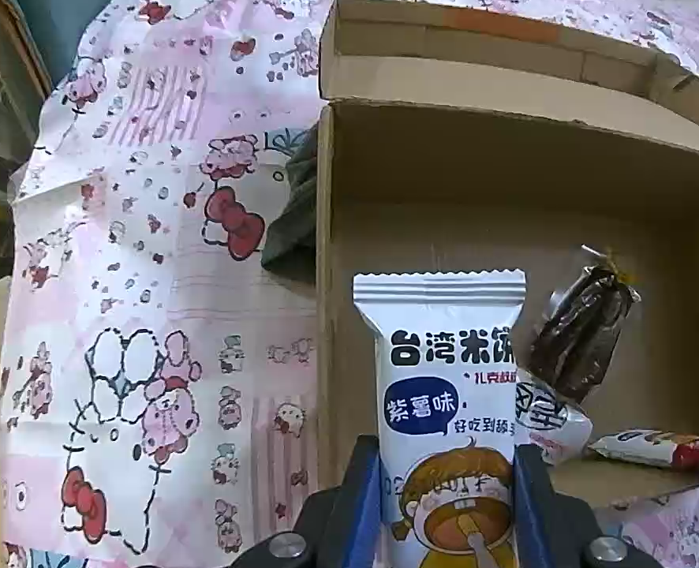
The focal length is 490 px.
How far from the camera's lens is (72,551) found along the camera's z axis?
0.23 m

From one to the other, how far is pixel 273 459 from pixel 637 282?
27.3 centimetres

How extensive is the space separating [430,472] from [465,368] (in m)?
0.03

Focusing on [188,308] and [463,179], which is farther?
[188,308]

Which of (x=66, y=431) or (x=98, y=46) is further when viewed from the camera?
(x=98, y=46)

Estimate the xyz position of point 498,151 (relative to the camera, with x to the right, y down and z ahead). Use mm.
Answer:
(77, -73, 246)

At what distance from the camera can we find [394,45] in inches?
13.85

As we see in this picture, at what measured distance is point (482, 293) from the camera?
12.0 cm

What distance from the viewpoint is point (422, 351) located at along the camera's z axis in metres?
0.11

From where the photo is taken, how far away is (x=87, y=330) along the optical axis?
0.978 feet

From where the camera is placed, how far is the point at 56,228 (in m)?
0.34

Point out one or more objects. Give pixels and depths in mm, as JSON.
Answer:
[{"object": "white sweet rice cake packet", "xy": [442, 363], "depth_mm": 112}, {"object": "red-and-white bar", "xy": [655, 447], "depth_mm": 214}, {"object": "dark cloth", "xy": [296, 214], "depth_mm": 308}, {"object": "open cardboard box", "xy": [521, 173], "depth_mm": 268}, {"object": "dark brown wrapped snack", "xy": [581, 332], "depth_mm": 280}, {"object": "pink cartoon bedsheet", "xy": [166, 300], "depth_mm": 311}]

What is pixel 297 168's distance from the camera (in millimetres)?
320

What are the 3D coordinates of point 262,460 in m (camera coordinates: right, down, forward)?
(-0.052, 0.097, 0.261)

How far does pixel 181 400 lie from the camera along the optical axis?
27.9cm

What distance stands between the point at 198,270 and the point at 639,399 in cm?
31.3

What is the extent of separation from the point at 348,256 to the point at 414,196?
0.06 m

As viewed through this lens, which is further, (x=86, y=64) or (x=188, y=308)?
(x=86, y=64)
